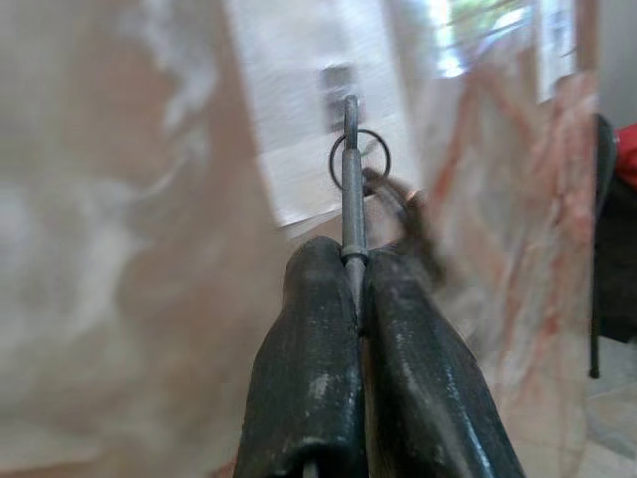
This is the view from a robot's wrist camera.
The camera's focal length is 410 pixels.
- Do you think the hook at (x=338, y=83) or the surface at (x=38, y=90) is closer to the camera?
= surface at (x=38, y=90)
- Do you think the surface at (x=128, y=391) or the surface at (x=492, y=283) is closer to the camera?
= surface at (x=128, y=391)
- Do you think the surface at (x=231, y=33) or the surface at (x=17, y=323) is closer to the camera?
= surface at (x=17, y=323)
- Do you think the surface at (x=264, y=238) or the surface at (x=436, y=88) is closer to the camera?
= surface at (x=264, y=238)
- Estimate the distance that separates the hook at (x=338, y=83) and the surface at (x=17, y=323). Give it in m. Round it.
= 0.14
